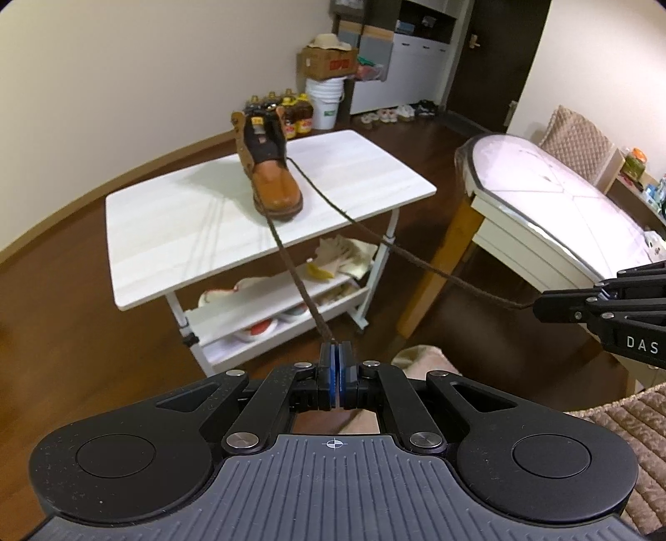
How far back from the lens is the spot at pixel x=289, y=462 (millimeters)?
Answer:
around 54 mm
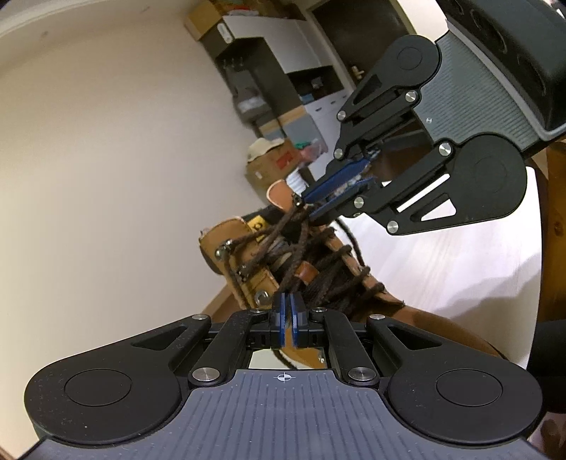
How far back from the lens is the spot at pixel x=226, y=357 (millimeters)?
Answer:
around 70 mm
